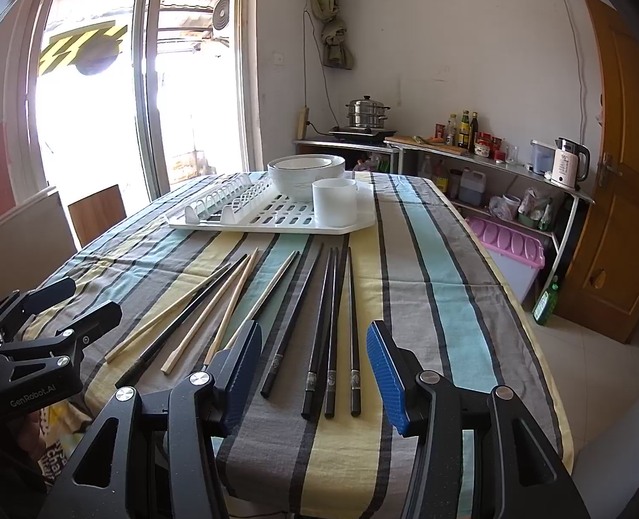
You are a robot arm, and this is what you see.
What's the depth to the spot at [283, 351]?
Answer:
Somewhere near 0.212 m.
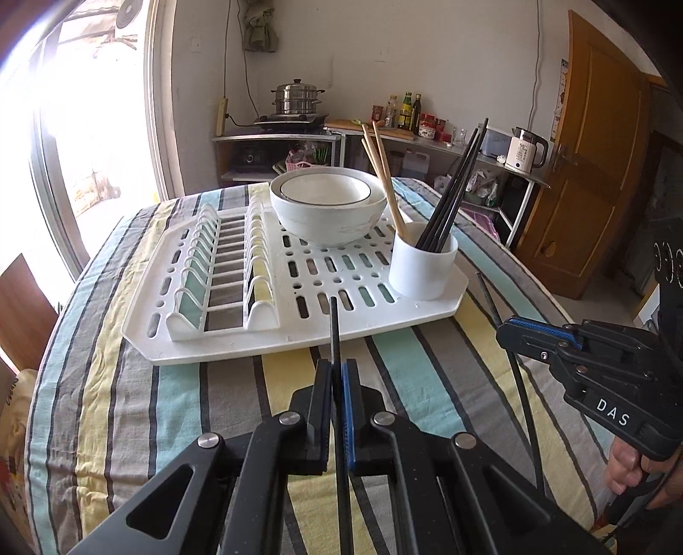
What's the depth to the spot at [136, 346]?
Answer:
Somewhere near 0.192 m.
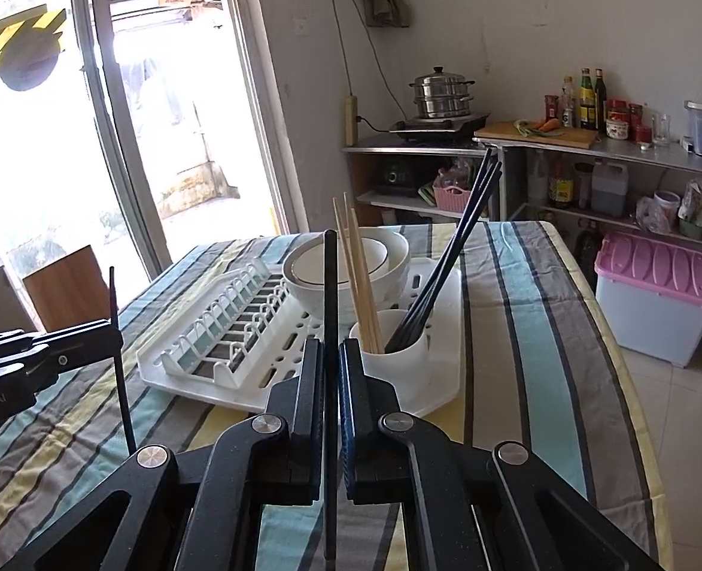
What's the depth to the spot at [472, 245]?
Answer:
Somewhere near 0.581 m.
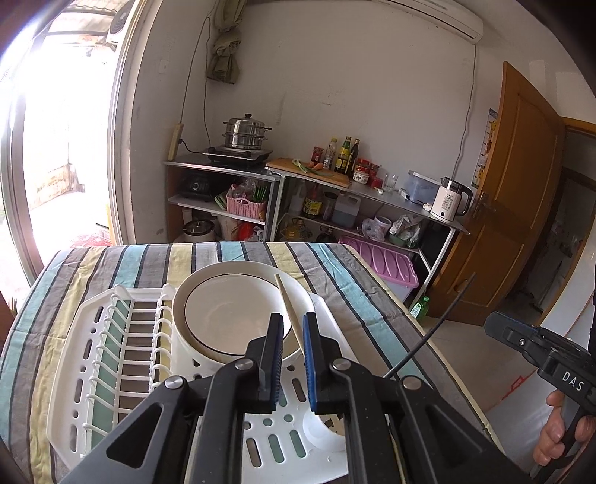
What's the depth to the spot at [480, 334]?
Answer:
Somewhere near 1.405 m.
